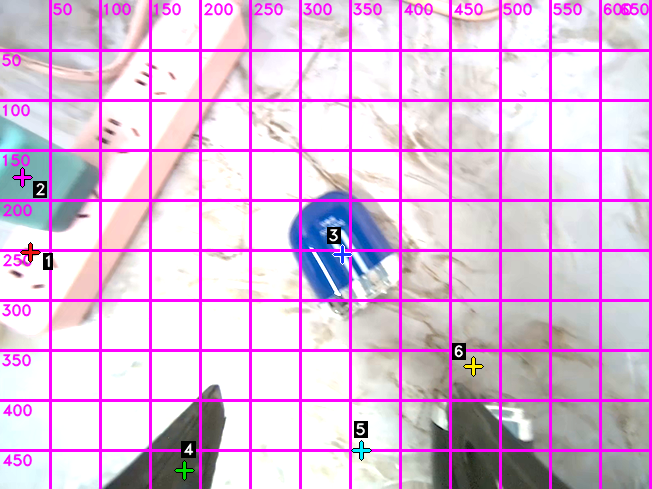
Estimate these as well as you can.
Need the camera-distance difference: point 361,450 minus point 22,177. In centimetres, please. 4.2
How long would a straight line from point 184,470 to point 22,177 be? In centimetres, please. 14.5
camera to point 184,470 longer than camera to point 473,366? No.
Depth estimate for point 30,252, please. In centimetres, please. 16.1
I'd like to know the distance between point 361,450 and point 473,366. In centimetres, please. 9.0
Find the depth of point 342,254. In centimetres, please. 16.0
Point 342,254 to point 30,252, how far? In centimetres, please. 17.7
